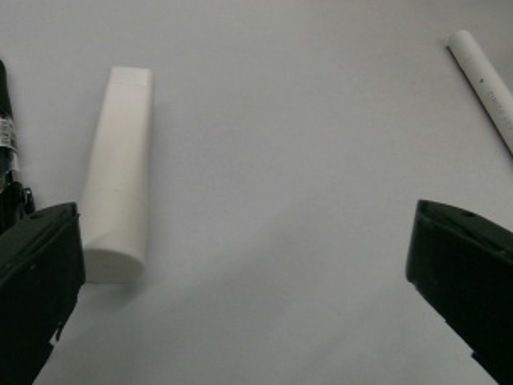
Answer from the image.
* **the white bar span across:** 2.0 centimeters.
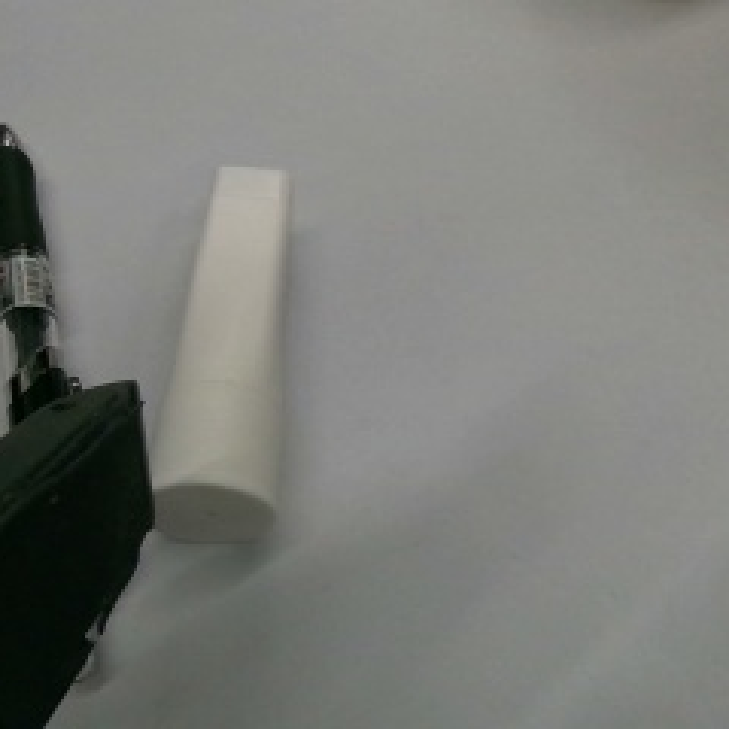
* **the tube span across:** 2.0 centimeters.
